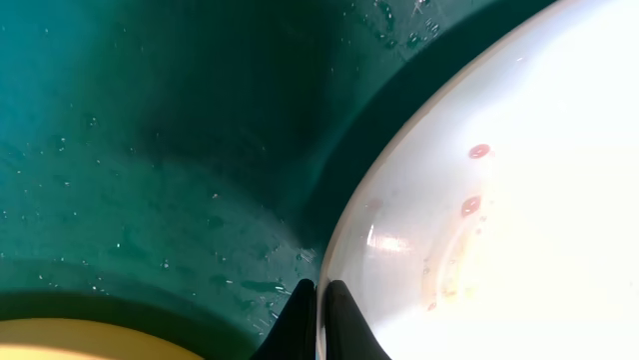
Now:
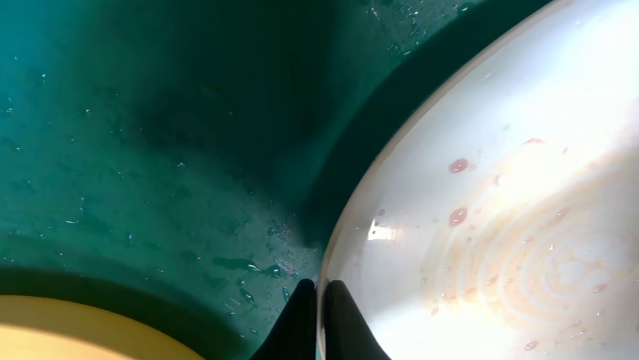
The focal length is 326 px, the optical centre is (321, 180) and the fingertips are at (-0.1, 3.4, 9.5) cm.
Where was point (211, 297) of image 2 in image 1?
[240, 318]
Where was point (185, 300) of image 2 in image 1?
[215, 321]
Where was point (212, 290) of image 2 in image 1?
[241, 312]
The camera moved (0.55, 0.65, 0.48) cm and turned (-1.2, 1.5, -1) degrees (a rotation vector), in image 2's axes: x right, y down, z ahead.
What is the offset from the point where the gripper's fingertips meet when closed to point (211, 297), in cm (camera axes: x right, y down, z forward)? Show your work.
Same point in image 1: (240, 318)
Lens distortion: small
Corrected for the turn = (240, 318) rotated by (1.2, -1.5, 1) degrees = (229, 309)
Disparity in x = 229 − 211 = 18 px
Pixels from centre = 229 − 321 = -92 px
Depth = (focal length × move right − pixels from centre × move ahead) ÷ disparity = (326 × 0.55 − (-92) × 0.48) ÷ 18 = (179.3 − (-44.16)) ÷ 18 = 223.46 ÷ 18 = 12.4 cm
Right of the camera = (x − centre x) × depth ÷ focal length = (211 − 321) × 12.4 ÷ 326 = -4.2 cm
Down from the camera = (y − centre y) × depth ÷ focal length = (297 − 180) × 12.4 ÷ 326 = 4.5 cm
From the fingertips = (right, down, depth) − fingertips = (-4.2, 4.5, 12.4) − (-0.1, 3.4, 9.5) = (-4.1, 1.1, 2.9) cm
If I closed now, would that point be between the fingertips? no
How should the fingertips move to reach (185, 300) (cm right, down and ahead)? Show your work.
Same point in image 1: (215, 321)
Lens distortion: small
Corrected for the turn = (215, 321) rotated by (1.2, -1.5, 1) degrees = (204, 312)
Disparity in x = 204 − 185 = 19 px
Pixels from centre = 204 − 321 = -117 px
Depth = (focal length × move right − pixels from centre × move ahead) ÷ disparity = (326 × 0.55 − (-117) × 0.48) ÷ 19 = (179.3 − (-56.16)) ÷ 19 = 235.46 ÷ 19 = 12.4 cm
Right of the camera = (x − centre x) × depth ÷ focal length = (185 − 321) × 12.4 ÷ 326 = -5.2 cm
Down from the camera = (y − centre y) × depth ÷ focal length = (300 − 180) × 12.4 ÷ 326 = 4.6 cm
From the fingertips = (right, down, depth) − fingertips = (-5.2, 4.6, 12.4) − (-0.1, 3.4, 9.5) = (-5.1, 1.2, 2.9) cm
If I closed now, would that point be between the fingertips? no
